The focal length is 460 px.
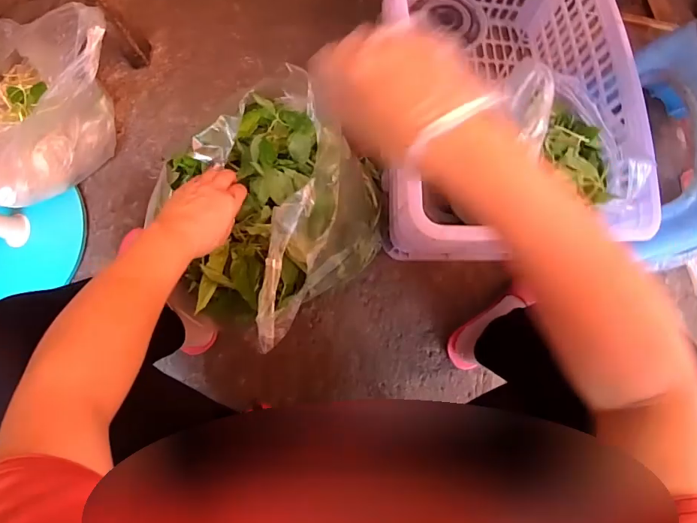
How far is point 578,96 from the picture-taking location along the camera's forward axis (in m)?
0.540

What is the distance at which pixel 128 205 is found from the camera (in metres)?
0.726

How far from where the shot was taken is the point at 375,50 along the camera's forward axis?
0.262 meters

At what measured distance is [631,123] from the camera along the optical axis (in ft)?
1.683

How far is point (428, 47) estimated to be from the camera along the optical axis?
0.260 meters

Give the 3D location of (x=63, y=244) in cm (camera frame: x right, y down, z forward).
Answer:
(-48.6, -1.8, 68.8)

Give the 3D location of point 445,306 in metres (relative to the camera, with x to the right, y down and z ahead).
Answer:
(0.160, 0.075, 0.748)

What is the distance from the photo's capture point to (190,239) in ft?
1.445

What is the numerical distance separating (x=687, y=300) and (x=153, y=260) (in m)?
0.992

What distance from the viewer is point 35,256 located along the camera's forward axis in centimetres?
68.3

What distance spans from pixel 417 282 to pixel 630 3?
34.32 inches

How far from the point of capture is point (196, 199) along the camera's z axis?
0.466 metres

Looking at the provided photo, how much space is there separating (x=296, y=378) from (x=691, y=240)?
0.667 meters

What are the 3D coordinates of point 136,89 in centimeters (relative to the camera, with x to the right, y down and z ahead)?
(-38.1, -30.9, 73.5)

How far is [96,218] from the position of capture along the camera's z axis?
0.716 m

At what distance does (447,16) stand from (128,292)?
0.618 meters
